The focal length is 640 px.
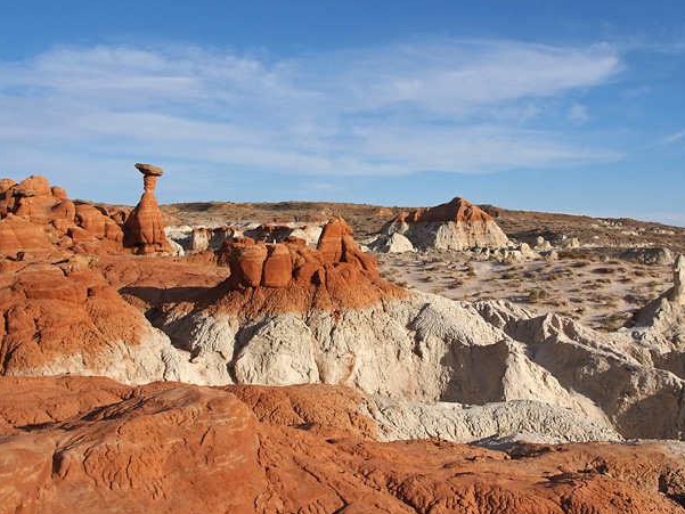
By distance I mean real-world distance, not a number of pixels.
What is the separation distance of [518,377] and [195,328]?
8.29 m

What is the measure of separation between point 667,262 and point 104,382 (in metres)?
44.2

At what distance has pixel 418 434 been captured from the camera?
1226cm

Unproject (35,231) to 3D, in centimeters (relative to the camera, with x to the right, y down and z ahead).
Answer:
(-1221, -99, 2723)

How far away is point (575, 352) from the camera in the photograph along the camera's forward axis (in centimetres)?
1729

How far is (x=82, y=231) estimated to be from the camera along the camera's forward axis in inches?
1242

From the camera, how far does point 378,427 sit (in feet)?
39.1

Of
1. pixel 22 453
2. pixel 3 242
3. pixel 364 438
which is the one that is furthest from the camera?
pixel 3 242

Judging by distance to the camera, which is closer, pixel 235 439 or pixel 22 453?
pixel 22 453

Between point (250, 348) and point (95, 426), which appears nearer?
point (95, 426)

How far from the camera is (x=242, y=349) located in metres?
16.0

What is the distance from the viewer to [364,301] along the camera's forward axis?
1772 cm

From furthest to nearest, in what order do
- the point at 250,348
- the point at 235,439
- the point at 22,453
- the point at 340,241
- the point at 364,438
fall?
the point at 340,241 > the point at 250,348 > the point at 364,438 > the point at 235,439 > the point at 22,453

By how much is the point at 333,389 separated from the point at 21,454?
6711 mm

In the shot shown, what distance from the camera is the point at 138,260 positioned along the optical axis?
2734 centimetres

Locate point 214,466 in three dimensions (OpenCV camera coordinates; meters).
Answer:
(-1.37, 2.29, 7.13)

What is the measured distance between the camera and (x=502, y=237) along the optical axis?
57322 millimetres

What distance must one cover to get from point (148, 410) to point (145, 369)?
7.20 meters

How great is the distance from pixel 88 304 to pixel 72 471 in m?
8.90

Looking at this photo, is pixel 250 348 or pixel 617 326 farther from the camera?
pixel 617 326

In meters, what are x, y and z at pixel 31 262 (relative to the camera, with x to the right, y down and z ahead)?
(-9.67, 0.19, 21.26)

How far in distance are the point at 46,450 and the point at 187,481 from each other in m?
1.40

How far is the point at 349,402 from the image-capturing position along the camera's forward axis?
12.0 m
